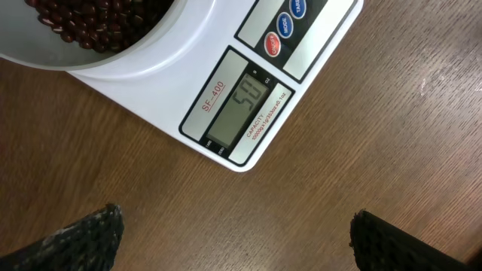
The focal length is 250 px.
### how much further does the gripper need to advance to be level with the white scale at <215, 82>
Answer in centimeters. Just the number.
9.3

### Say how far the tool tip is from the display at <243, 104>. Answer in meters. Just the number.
0.094

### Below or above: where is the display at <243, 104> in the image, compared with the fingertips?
above

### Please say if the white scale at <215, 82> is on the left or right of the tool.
left

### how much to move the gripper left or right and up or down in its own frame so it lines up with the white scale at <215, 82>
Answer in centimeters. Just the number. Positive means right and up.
[-1.7, 3.2]

